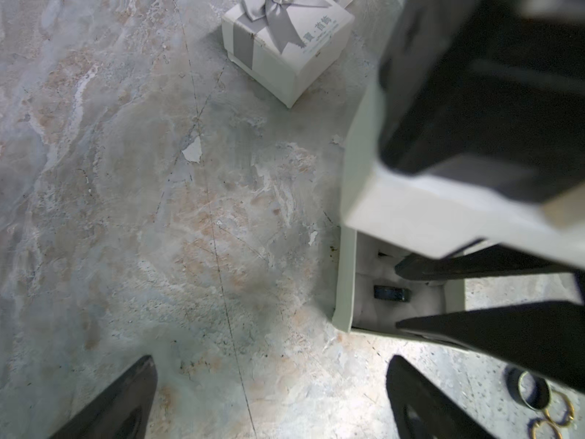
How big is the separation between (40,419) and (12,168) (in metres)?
0.163

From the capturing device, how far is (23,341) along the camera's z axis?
140 millimetres

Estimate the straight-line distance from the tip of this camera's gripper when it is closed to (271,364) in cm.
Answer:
7.5

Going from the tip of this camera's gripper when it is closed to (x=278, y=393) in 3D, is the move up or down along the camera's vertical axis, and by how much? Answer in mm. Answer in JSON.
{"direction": "down", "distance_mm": 52}

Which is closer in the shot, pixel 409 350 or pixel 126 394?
pixel 126 394

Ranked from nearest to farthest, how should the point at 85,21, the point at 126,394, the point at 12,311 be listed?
the point at 126,394 → the point at 12,311 → the point at 85,21

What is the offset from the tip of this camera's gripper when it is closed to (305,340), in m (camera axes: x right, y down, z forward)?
(0.017, 0.024, 0.072)

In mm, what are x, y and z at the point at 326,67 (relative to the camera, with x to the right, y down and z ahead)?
(28, -124, 220)

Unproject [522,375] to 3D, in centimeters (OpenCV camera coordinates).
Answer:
(15.5, 9.9, 17.9)

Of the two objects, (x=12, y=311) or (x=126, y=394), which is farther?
(x=12, y=311)

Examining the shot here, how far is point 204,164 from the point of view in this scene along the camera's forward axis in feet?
0.617

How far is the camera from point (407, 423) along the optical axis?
0.278ft

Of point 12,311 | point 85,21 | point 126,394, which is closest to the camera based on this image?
point 126,394

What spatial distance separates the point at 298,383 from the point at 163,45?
0.906 feet

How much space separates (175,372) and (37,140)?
194mm

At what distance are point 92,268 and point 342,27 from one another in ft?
0.804

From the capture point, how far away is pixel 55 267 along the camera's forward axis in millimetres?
154

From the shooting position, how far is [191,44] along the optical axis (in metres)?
0.215

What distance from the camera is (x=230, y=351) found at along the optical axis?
0.516 feet

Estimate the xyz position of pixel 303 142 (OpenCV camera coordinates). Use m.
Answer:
(0.008, -0.059, 0.204)

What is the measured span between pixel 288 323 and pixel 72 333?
0.463 feet

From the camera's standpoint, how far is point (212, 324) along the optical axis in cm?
16.0

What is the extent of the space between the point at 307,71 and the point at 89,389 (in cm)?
25.2

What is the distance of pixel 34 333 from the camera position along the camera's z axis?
0.142m

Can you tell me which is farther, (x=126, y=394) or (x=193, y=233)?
(x=193, y=233)

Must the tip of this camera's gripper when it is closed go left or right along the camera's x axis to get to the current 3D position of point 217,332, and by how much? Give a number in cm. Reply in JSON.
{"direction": "left", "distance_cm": 4.2}

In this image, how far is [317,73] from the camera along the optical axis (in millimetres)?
214
